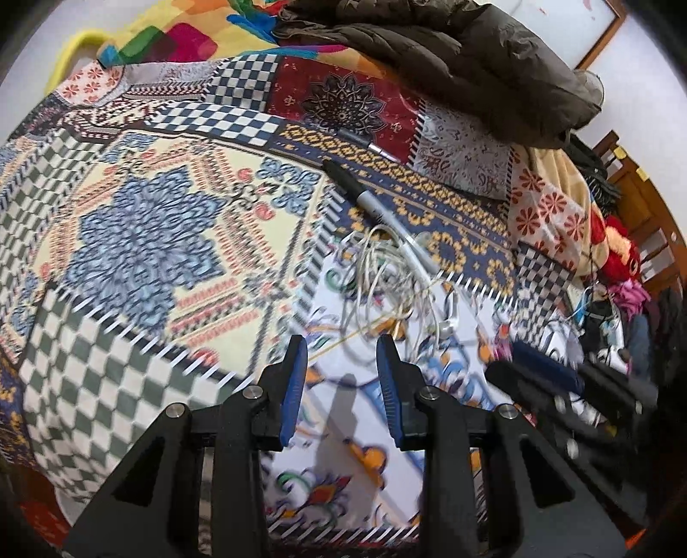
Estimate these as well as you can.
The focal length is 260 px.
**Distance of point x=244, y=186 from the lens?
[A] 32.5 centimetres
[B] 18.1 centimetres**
B

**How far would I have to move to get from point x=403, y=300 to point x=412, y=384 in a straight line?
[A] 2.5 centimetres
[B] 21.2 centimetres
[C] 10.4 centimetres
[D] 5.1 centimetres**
C

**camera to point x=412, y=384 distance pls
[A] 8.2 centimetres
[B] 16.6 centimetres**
A

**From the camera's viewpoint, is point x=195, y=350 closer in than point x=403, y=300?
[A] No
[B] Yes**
B

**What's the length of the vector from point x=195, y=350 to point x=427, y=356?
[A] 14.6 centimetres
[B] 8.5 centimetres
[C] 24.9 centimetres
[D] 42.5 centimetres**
A

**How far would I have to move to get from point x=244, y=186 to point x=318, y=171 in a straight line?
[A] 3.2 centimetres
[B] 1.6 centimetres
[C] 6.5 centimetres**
C

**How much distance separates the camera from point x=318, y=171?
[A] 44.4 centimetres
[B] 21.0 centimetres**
B

